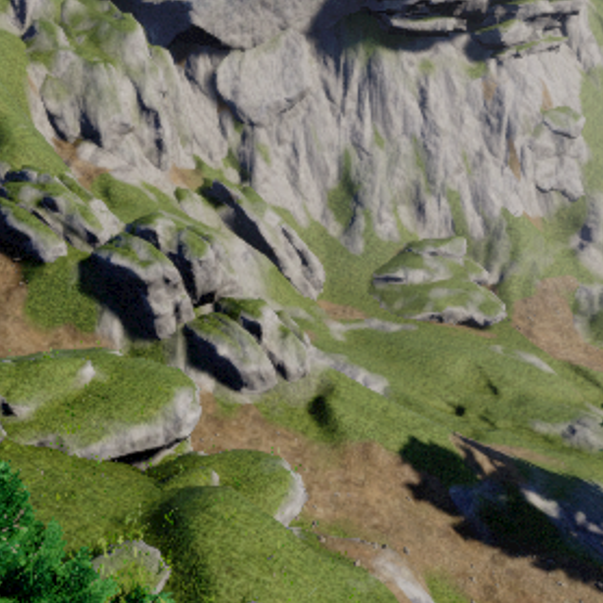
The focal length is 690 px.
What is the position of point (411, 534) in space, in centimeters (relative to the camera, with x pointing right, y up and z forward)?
(484, -1086, 3342)

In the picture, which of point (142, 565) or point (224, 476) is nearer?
point (142, 565)

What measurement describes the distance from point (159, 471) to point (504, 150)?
58909 millimetres

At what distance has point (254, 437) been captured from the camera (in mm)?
35557

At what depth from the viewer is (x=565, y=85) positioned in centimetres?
7879

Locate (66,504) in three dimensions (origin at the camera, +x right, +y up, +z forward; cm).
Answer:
(-757, -650, 2124)

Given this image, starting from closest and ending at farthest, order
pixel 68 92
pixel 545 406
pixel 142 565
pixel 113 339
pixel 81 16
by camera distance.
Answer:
pixel 142 565
pixel 113 339
pixel 545 406
pixel 68 92
pixel 81 16

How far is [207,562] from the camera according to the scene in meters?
19.1

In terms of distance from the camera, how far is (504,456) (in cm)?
4008

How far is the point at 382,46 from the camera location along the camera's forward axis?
70.8 meters

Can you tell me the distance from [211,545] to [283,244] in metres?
43.6

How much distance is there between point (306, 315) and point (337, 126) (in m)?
22.3

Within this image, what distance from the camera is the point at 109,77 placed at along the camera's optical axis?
57.8 m

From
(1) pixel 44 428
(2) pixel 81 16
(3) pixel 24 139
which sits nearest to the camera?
(1) pixel 44 428

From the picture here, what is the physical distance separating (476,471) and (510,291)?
34.5 meters

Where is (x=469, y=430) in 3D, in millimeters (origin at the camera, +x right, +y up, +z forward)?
(10209, -8159, 45987)

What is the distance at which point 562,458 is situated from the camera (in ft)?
149

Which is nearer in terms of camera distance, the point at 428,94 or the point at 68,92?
the point at 68,92

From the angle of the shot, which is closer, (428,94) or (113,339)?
(113,339)

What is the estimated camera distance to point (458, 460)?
3718 centimetres

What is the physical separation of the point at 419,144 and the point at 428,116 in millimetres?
3053

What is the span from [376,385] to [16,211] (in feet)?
87.3

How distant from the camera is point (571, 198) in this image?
249 feet
